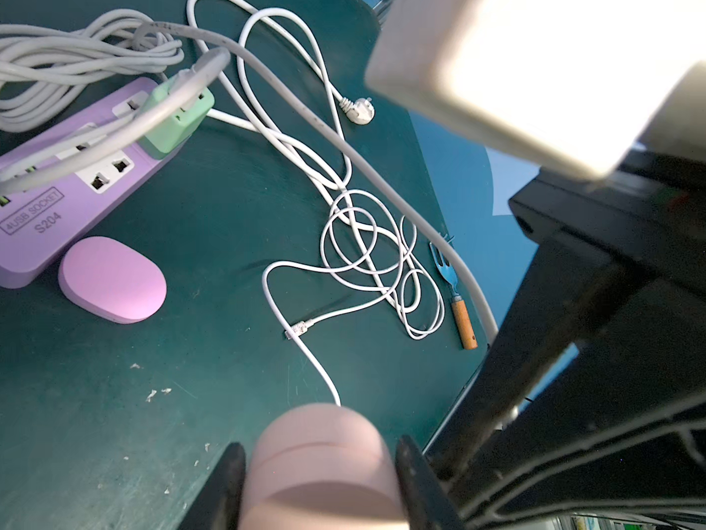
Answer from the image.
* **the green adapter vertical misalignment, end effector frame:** Up by 6 centimetres
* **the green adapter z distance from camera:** 21 centimetres
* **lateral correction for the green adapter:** Left
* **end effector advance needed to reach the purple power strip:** 9 centimetres
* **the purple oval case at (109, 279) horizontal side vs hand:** Left
